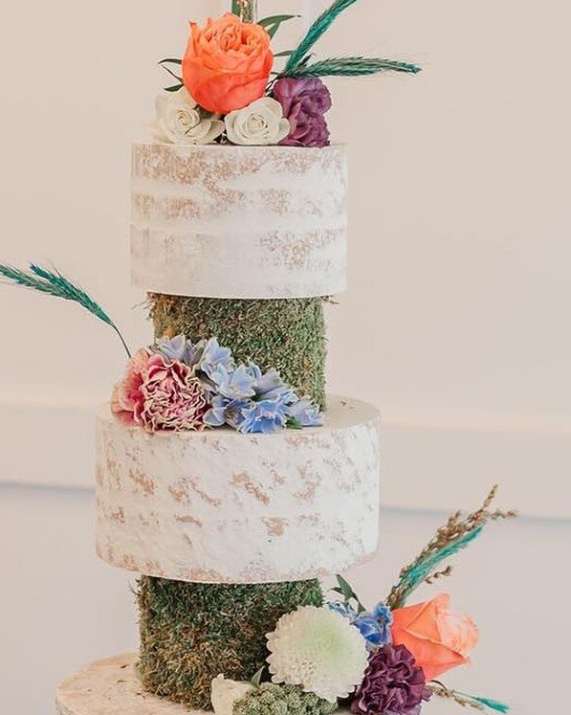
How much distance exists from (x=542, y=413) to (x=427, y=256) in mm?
255

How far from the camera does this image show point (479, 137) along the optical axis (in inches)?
89.6

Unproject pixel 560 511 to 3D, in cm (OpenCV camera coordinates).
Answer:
(35, 20, 227)

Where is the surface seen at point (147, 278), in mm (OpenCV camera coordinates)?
(-118, -68, 1504)

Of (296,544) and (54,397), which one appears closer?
(296,544)

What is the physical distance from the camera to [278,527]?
1.48 meters

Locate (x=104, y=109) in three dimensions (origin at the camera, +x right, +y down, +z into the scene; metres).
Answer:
(-0.25, -0.34, 2.41)

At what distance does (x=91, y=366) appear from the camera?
244cm

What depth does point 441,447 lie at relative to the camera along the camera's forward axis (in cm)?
231

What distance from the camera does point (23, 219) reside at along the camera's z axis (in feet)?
8.05

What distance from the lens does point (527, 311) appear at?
2283mm

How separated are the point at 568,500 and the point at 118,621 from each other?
2.15 feet

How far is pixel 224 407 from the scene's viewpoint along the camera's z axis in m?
1.47

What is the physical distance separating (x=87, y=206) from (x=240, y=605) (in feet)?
3.35

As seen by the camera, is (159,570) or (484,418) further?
(484,418)

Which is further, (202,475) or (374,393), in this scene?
(374,393)

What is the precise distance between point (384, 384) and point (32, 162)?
583 millimetres

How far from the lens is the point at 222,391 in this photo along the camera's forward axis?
146 cm

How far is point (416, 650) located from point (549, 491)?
2.51 ft

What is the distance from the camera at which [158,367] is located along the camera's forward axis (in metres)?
1.47

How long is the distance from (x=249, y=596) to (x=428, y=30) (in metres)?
1.01
